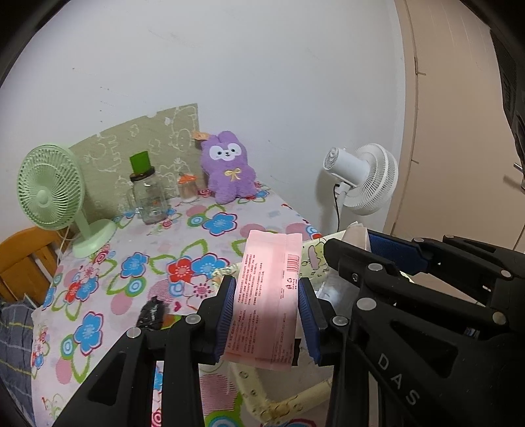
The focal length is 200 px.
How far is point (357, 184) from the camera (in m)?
0.671
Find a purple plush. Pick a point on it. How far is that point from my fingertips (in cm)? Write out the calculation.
Where the fingertips would meet: at (264, 282), depth ≈ 13.1 cm
Purple plush: at (225, 157), depth ≈ 51.9 cm
Ahead = object depth - fingertip depth = 51.9 - 13.1 = 38.8 cm
Right of the fingertips ≈ -10.7 cm
Down from the fingertips ≈ -23.0 cm
Distance = √(ahead² + right² + down²) = √(38.8² + (-10.7)² + (-23.0)²) = 46.4 cm
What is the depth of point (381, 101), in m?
0.725
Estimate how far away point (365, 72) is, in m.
0.614
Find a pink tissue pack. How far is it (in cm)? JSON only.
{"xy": [261, 335], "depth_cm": 10.1}
